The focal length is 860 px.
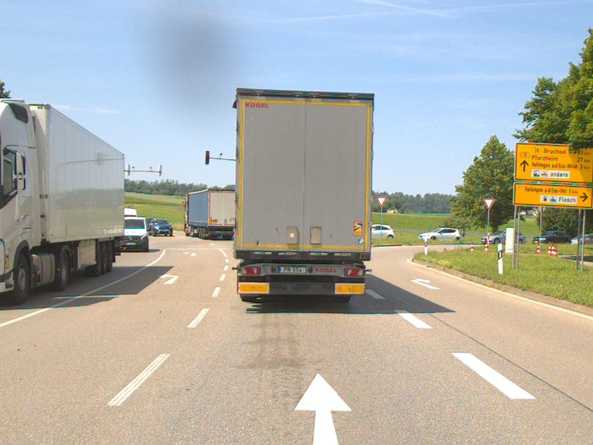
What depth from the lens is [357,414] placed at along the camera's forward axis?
723 cm

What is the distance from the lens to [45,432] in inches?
260

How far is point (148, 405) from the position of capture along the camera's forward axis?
298 inches

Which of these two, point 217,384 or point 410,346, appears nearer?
point 217,384

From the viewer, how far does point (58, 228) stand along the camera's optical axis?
2005 centimetres

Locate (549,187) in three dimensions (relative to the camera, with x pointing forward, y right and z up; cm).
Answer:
(2884, 862, 115)

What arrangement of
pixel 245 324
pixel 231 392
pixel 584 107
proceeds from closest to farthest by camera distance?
1. pixel 231 392
2. pixel 245 324
3. pixel 584 107

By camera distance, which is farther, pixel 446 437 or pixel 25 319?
pixel 25 319

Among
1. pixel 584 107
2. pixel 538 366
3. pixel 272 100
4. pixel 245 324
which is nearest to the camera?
pixel 538 366

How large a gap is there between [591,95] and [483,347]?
21.2 m

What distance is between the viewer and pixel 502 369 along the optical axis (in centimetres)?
966

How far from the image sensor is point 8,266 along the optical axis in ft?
54.7

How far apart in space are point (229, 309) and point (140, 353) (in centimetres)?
576

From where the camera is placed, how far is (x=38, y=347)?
11.3 m

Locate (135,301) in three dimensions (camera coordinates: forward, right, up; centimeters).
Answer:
(1825, -336, -157)

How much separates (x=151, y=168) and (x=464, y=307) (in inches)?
2350

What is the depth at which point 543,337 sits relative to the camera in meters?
12.7

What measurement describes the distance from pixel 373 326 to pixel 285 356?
3886 mm

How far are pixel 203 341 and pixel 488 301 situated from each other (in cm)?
930

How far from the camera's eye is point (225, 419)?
708 cm

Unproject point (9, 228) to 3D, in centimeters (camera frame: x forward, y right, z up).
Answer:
(1674, -543, -11)

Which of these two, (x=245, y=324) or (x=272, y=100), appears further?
(x=272, y=100)

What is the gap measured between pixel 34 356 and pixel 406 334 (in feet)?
17.6
